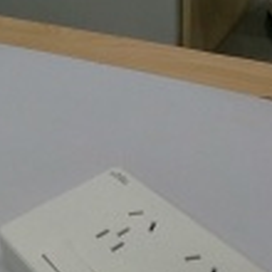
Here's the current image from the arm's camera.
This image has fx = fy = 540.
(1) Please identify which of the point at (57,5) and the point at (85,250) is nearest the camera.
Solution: point at (85,250)
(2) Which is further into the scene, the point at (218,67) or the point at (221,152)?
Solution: point at (218,67)
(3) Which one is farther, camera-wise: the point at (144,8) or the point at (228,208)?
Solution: point at (144,8)
